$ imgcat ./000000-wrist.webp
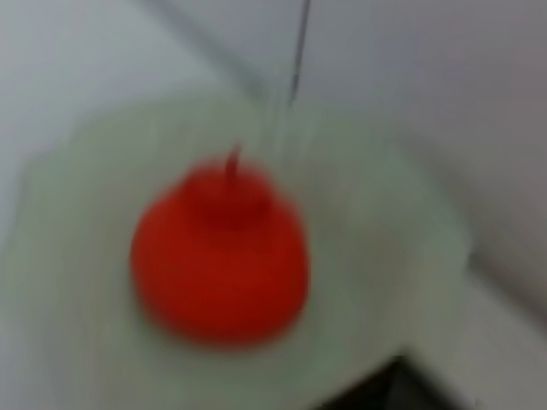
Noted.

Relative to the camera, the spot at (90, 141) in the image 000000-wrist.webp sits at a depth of 47.9 centimetres.
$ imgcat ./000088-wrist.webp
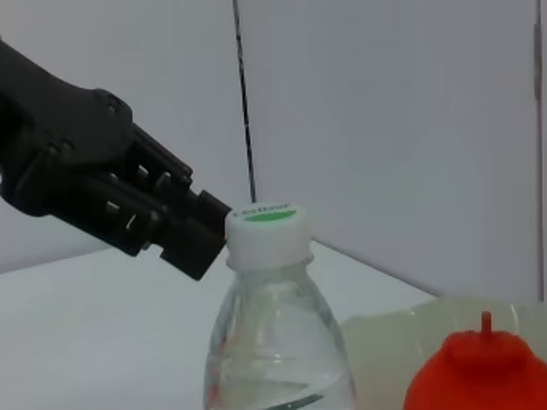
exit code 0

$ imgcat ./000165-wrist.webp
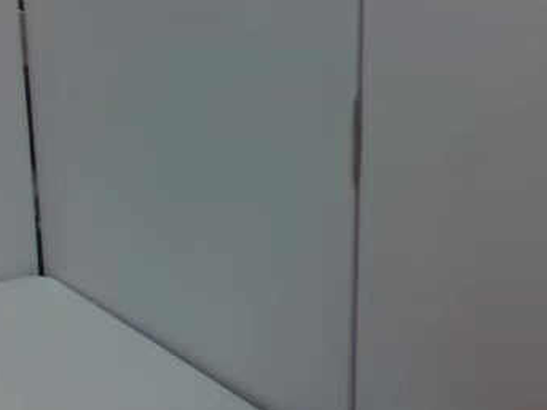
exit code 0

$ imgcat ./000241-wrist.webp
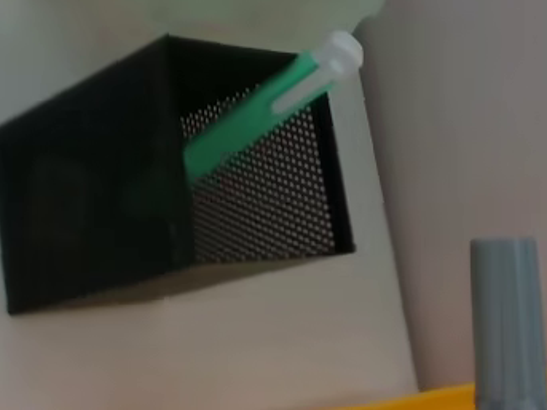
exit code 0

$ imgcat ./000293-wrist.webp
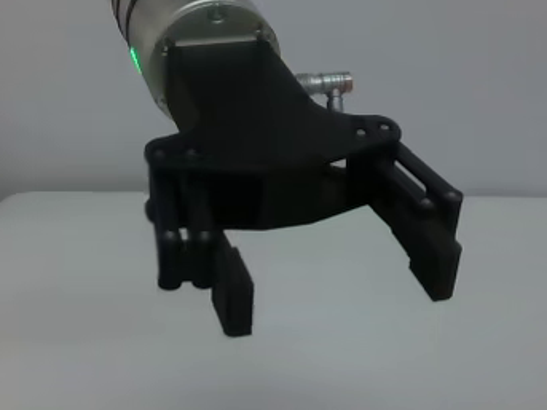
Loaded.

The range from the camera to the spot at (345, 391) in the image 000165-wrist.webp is 54.7 centimetres.
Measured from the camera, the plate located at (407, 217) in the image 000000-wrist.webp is 48.0 centimetres away.
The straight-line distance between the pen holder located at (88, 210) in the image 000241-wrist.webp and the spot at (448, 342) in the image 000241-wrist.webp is 25.0 centimetres.
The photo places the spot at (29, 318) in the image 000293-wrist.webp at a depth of 62.4 centimetres.
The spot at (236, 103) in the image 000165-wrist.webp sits 57.6 centimetres from the camera.
